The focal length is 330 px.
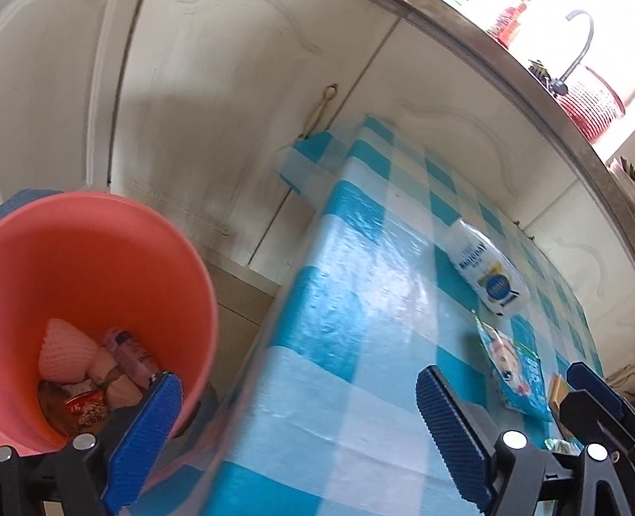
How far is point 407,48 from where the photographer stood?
0.40 metres

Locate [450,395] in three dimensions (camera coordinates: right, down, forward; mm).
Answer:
(42, 42, 90)

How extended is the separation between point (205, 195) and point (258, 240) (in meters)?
0.15

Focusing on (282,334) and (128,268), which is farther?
(128,268)

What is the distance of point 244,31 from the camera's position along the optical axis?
42.1cm

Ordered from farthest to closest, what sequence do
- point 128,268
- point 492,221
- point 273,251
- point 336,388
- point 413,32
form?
point 273,251, point 492,221, point 413,32, point 128,268, point 336,388

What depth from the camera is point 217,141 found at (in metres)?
0.57

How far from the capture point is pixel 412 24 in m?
0.37

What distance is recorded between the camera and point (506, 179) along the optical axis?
489mm

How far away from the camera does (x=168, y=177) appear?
25.52 inches

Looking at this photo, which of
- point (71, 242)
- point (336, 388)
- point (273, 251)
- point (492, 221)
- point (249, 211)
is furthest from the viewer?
point (273, 251)

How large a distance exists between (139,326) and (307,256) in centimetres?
26.8

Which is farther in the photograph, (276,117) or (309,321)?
(276,117)

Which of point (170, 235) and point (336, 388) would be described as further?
point (170, 235)

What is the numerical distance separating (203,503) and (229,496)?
1.0cm

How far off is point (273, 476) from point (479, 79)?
0.53 metres

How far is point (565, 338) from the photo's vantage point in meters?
0.37

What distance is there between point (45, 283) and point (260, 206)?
1.490 feet

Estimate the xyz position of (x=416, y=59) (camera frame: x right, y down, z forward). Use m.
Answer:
(0.149, -0.295, 0.405)

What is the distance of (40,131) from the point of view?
36.5 centimetres

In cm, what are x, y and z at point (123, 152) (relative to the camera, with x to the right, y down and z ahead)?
(-43.2, -24.8, 62.0)

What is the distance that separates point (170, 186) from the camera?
2.182 ft

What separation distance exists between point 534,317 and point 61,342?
21.76 inches
